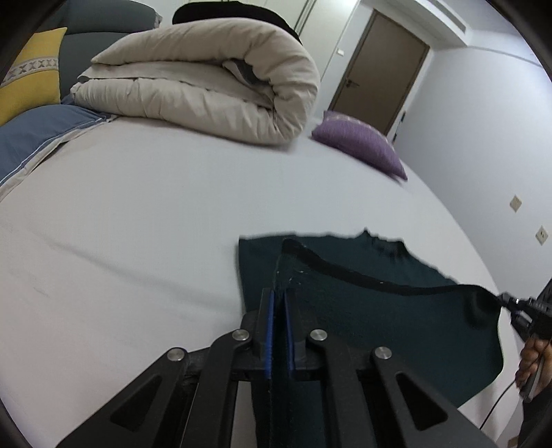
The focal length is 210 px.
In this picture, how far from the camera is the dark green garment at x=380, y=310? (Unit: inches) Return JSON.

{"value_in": 10.0}

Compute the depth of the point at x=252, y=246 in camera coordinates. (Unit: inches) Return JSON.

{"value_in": 10.6}

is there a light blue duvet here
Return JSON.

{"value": false}

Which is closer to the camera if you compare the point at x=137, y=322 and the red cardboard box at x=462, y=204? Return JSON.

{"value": null}

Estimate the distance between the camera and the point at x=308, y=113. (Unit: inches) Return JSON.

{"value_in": 18.2}

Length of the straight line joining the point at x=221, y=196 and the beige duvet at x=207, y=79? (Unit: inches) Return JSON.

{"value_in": 16.4}

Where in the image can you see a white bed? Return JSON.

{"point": [138, 213]}

